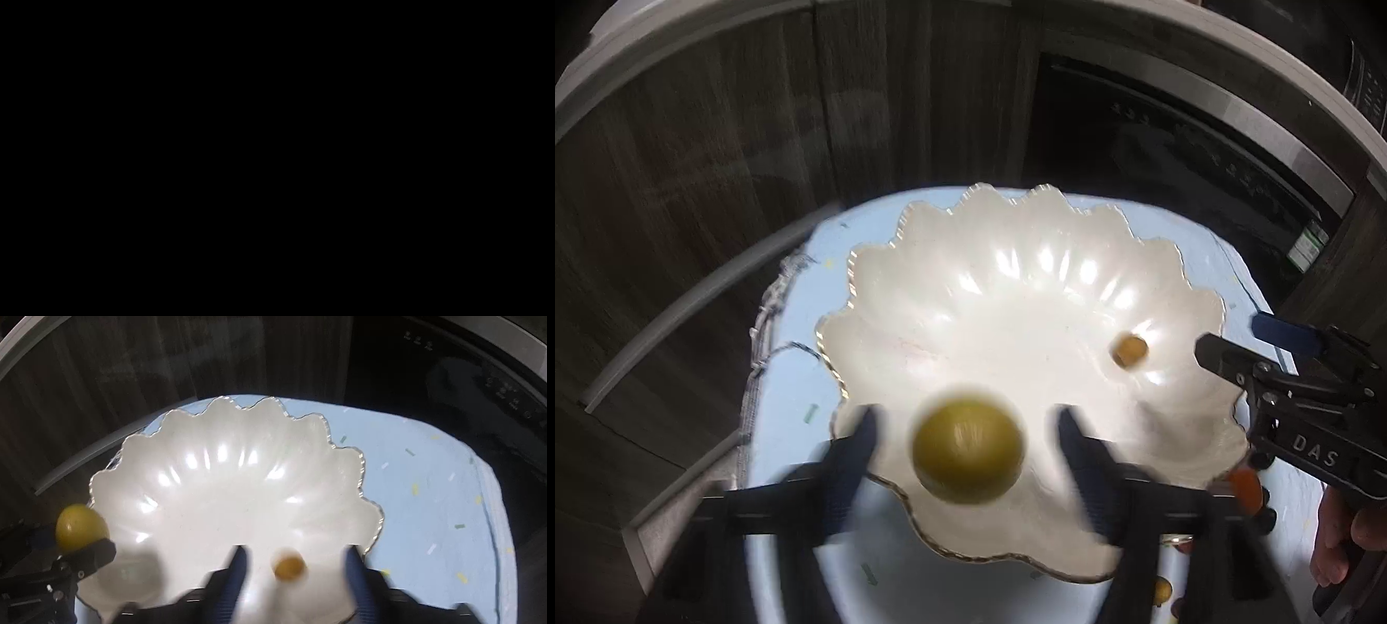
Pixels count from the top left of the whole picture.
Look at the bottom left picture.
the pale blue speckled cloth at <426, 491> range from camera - 25 cm.
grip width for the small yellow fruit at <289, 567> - 3 cm.
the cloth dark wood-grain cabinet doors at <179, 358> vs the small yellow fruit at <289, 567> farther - The cloth dark wood-grain cabinet doors.
